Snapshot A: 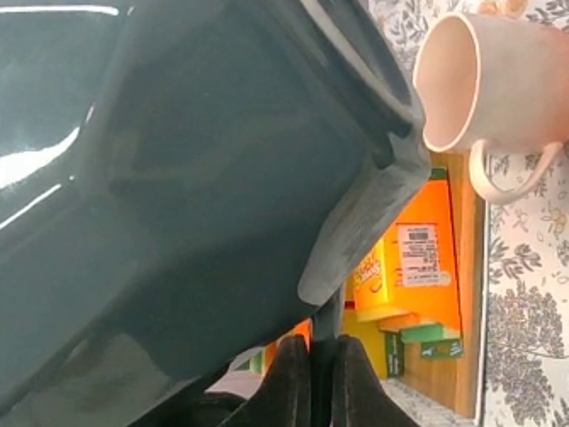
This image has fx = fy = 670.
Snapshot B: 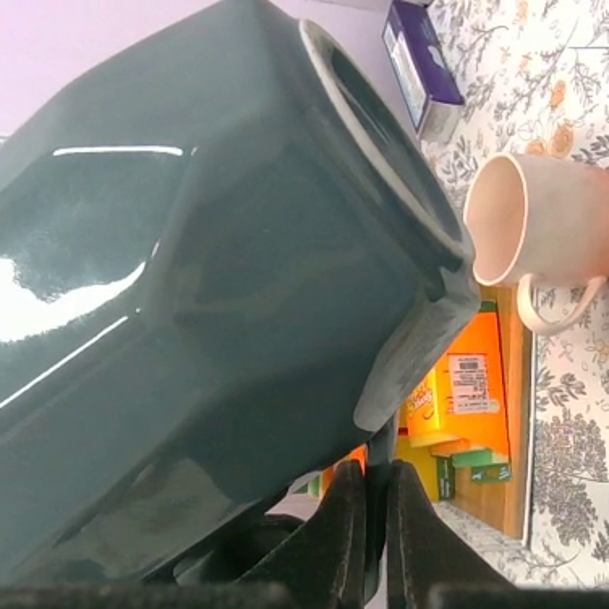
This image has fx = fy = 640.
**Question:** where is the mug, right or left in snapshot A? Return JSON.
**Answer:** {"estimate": "right"}

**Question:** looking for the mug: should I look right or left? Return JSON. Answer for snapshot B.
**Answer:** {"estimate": "right"}

